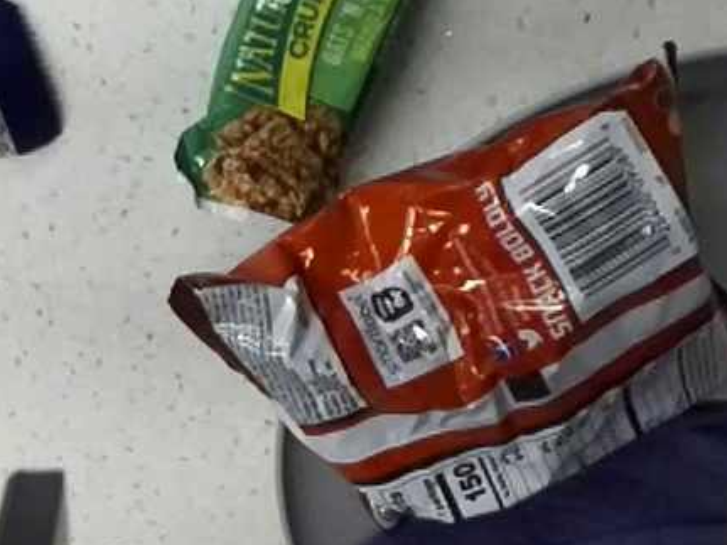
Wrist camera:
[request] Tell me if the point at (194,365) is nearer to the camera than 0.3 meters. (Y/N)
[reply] N
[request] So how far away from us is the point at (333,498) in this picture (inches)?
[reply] Roughly 15.9 inches.
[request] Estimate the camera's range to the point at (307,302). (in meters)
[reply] I'd estimate 0.317 meters.
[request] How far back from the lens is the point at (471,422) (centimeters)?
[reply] Roughly 32.5 centimeters from the viewpoint.
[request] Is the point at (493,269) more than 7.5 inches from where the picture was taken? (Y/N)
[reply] Y
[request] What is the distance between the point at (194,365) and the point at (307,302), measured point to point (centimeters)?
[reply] Close to 8.9 centimeters.
